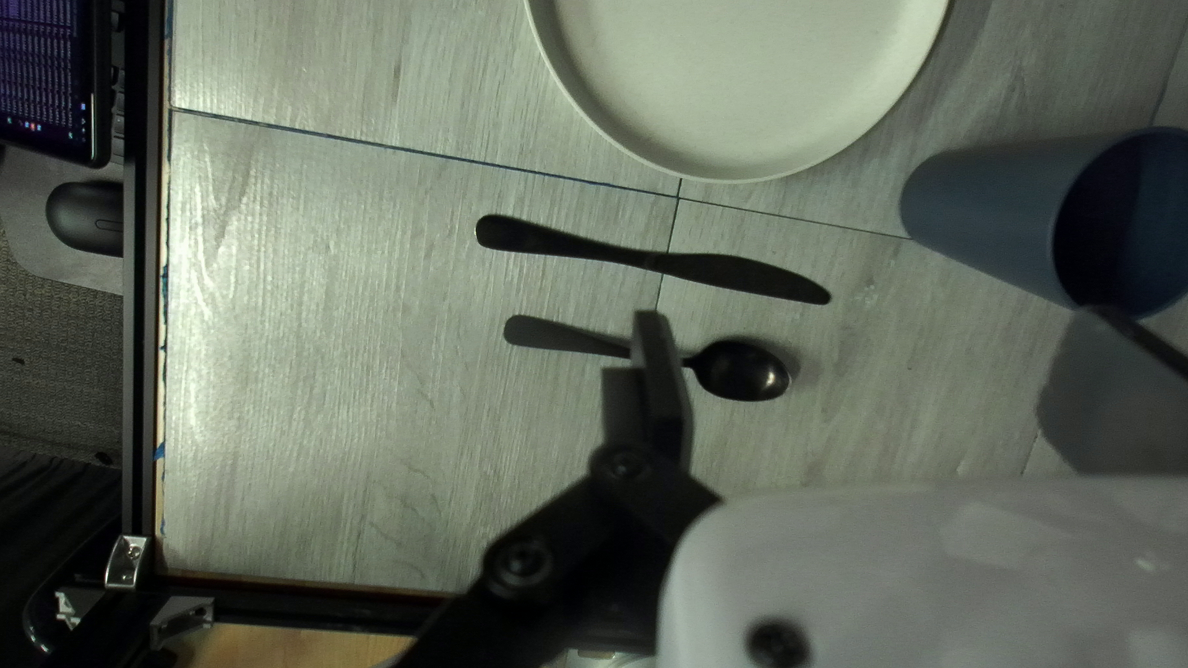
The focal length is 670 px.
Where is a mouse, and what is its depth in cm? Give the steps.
Position in the image: (85, 214)
Endpoints: (84, 182), (84, 250)
Size in pixels = 250 - 182 = 68 px
Actual size ~ 8.4 cm
Depth = focal length * actual size / size in pixels = 670 * 8.4 / 68 = 82.8 cm
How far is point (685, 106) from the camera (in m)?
0.408
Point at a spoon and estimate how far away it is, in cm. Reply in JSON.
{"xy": [742, 370], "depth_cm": 45.7}
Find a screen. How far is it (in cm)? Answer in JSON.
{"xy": [50, 81], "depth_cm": 36.5}
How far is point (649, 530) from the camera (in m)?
0.098
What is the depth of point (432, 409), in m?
0.446
